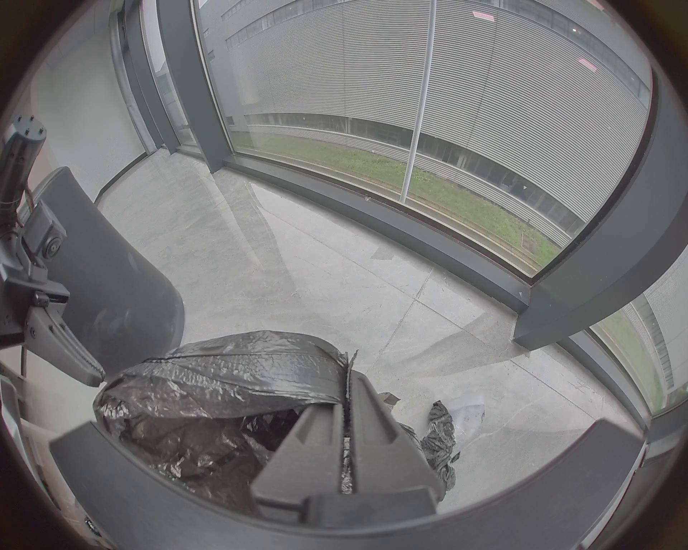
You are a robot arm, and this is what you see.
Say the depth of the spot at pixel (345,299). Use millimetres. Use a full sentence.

From the lens, the spot at pixel (345,299) is about 407 mm away.

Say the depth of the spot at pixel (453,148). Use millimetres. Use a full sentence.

From the viewpoint of this photo, the spot at pixel (453,148) is 306 mm away.

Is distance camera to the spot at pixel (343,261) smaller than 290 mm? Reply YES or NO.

NO

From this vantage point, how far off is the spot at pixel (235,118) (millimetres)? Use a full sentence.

The distance from the camera to the spot at pixel (235,118) is 613 mm.

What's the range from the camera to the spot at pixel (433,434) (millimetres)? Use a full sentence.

The camera is separated from the spot at pixel (433,434) by 227 mm.

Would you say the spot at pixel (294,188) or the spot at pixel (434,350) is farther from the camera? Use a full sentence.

From the camera's viewpoint, the farther of the spot at pixel (294,188) and the spot at pixel (434,350) is the spot at pixel (294,188).

